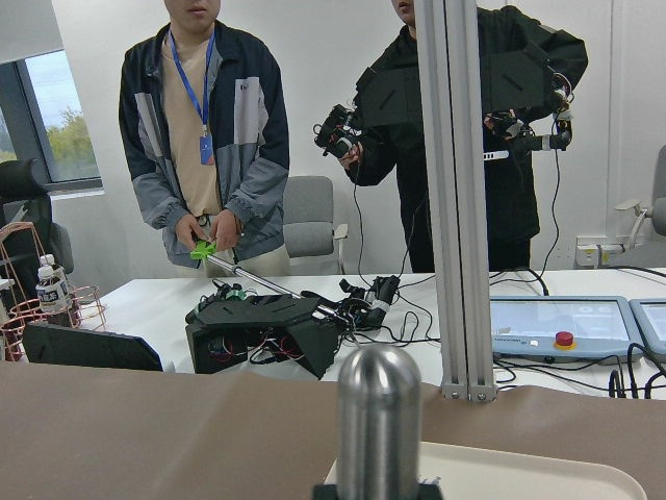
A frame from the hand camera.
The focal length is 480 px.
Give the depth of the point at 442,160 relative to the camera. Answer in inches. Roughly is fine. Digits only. 21
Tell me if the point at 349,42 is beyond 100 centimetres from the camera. Yes
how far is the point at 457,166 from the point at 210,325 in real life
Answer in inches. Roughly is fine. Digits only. 23
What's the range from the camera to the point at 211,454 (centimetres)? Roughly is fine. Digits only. 60
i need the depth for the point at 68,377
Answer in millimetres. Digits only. 849
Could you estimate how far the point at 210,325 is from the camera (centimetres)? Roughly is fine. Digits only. 93
